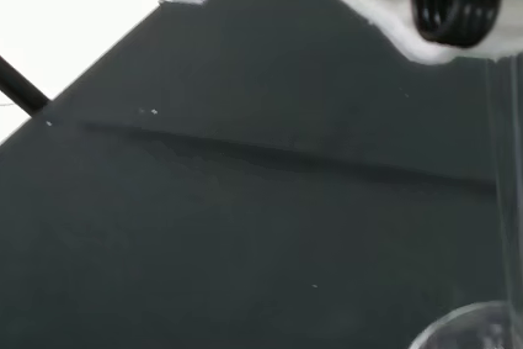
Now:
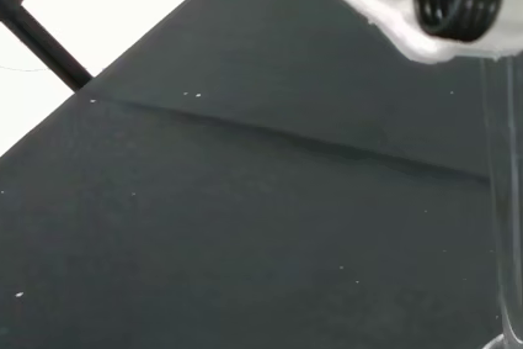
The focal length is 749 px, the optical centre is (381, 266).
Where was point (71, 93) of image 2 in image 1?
[28, 117]
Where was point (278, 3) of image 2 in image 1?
[234, 19]
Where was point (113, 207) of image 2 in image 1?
[69, 227]
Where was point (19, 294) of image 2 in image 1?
out of view
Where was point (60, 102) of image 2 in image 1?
[17, 128]
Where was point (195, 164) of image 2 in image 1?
[150, 180]
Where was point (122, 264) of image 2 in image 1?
[77, 282]
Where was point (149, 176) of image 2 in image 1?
[105, 194]
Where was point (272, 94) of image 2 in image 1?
[228, 107]
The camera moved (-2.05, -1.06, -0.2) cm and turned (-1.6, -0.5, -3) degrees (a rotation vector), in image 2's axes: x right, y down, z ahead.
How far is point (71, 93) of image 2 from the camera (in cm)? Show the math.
In image 1: (28, 117)
Lens distortion: small
Without the rotation = (28, 117) rotated by (1.6, 0.5, 3) degrees = (43, 78)
Disparity in x = 43 - 71 = -28 px
Pixels from centre = 43 - 381 = -338 px
Depth = (focal length * move right - pixels from centre * move ahead) / disparity = (749 * (-2.05) - (-338) * (-0.2)) / (-28) = (-1535.45 - 67.6) / (-28) = -1603.05 / (-28) = 57.3 cm
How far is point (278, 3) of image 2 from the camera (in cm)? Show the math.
In image 1: (234, 19)
Lens distortion: small
Without the rotation = (234, 19) rotated by (1.6, 0.5, 3) degrees = (253, -11)
Disparity in x = 253 - 278 = -25 px
Pixels from centre = 253 - 381 = -128 px
Depth = (focal length * move right - pixels from centre * move ahead) / disparity = (749 * (-2.05) - (-128) * (-0.2)) / (-25) = (-1535.45 - 25.6) / (-25) = -1561.05 / (-25) = 62.4 cm
